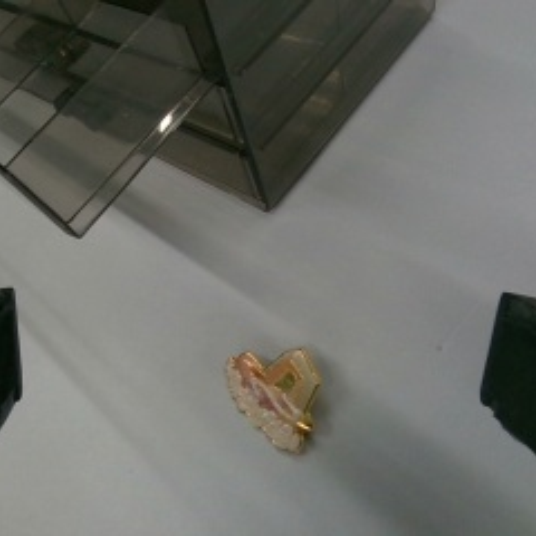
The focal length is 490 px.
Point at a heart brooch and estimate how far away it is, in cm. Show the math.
Location: (273, 396)
Endpoints: (272, 362), (279, 447)
Size in the image = sqrt((279 - 272)**2 + (447 - 362)**2) = 85 px
Real size ~ 2.7 cm
Depth = focal length * real size / size in the image = 490 * 2.7 / 85 = 15.6 cm
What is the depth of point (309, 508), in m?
0.149
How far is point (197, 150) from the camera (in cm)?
20.6
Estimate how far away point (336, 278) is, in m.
0.182
